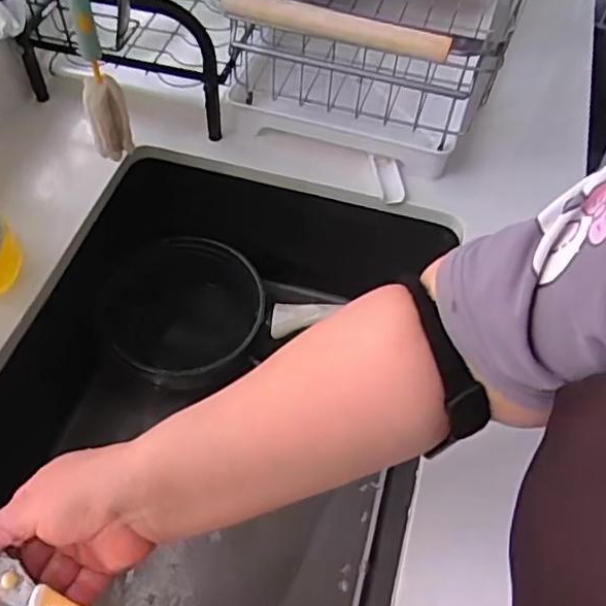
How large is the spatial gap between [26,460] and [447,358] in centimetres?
79.1

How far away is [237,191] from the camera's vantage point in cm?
70.3

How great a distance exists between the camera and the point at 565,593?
265mm

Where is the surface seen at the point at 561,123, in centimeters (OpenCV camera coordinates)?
(43.5, -30.8, 111.9)

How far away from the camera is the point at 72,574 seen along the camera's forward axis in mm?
373

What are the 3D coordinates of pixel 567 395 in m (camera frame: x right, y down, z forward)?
(0.119, 0.042, 0.301)

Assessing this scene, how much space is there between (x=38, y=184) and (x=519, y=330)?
0.68m

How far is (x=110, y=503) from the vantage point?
1.094 ft

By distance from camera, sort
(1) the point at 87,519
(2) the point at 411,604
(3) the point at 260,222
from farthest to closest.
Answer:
1. (3) the point at 260,222
2. (2) the point at 411,604
3. (1) the point at 87,519

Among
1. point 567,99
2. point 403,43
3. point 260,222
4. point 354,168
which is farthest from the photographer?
point 567,99

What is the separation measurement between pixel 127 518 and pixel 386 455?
14.7 centimetres

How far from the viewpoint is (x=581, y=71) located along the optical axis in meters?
1.06

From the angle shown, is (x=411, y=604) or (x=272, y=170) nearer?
(x=411, y=604)

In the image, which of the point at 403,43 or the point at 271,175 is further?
the point at 271,175

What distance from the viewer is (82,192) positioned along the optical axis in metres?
0.80

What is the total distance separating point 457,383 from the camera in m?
0.34

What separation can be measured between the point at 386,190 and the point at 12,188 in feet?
1.59

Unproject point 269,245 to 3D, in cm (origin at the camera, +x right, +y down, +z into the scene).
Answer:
(-4.4, -7.0, 76.6)

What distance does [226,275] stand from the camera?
0.78 meters

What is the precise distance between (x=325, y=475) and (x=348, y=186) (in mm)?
376

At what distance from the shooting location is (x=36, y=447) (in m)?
0.93

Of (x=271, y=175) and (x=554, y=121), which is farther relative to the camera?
(x=554, y=121)

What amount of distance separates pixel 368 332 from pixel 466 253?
0.07m
